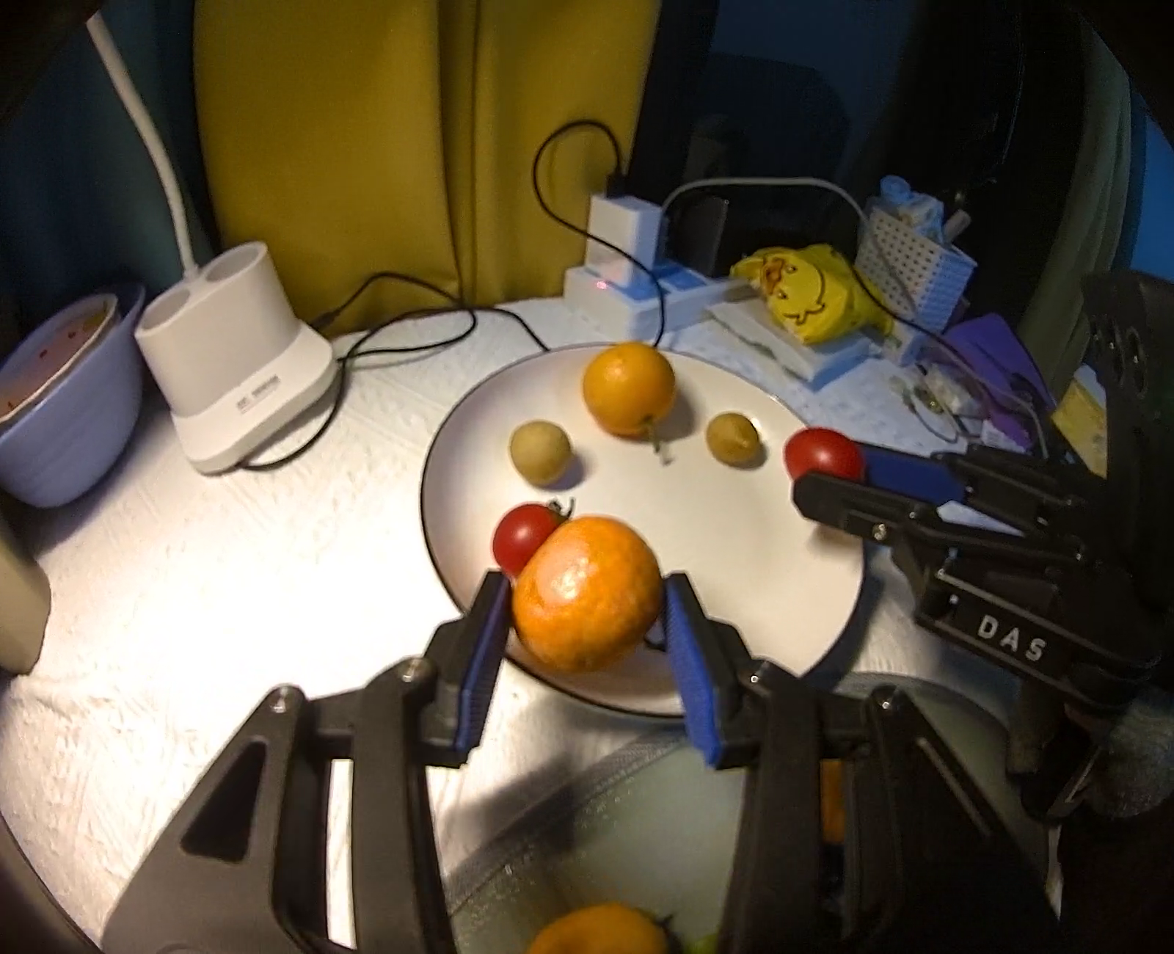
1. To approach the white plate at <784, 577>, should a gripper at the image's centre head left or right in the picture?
right
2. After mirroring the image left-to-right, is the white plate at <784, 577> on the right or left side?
left
